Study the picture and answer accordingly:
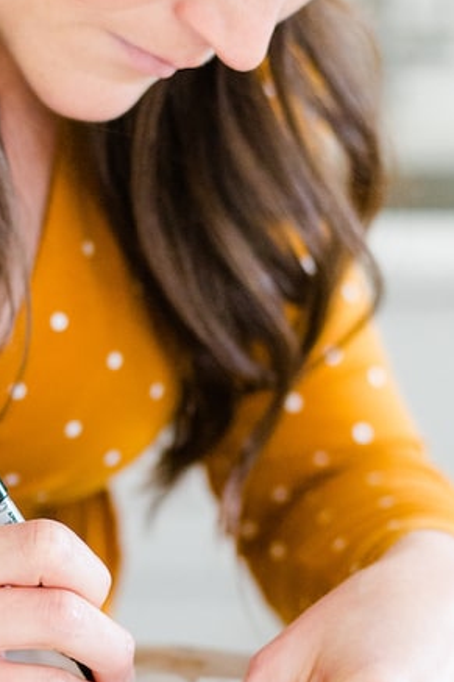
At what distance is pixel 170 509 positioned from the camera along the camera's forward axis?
229cm

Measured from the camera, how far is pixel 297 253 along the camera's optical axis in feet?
3.48

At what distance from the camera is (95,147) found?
3.28ft

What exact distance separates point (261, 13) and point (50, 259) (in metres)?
0.26

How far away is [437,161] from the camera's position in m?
2.45

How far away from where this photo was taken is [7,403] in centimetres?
98

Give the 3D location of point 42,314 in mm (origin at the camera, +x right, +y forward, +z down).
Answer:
(-105, 977, -15)

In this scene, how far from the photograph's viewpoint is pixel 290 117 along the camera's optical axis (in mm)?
1027

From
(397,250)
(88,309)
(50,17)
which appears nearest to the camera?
(50,17)

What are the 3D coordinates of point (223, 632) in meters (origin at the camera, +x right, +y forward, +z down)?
(0.00, 2.33, 0.40)

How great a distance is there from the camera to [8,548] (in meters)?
0.70

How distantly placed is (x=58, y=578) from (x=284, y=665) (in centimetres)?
12

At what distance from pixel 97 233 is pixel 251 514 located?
0.21 m

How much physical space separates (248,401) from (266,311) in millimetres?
73

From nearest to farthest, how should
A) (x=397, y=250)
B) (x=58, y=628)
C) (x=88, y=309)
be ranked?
(x=58, y=628) → (x=88, y=309) → (x=397, y=250)

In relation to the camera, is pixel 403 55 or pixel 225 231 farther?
pixel 403 55

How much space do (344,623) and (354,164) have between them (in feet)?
1.30

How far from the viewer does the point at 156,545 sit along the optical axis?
230cm

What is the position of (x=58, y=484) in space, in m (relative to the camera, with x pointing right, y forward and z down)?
(-0.10, 1.05, 0.09)

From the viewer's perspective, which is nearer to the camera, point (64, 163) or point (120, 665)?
point (120, 665)

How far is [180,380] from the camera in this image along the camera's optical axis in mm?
1055

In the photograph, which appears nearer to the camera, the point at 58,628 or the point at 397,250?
the point at 58,628

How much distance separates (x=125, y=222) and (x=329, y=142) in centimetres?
15
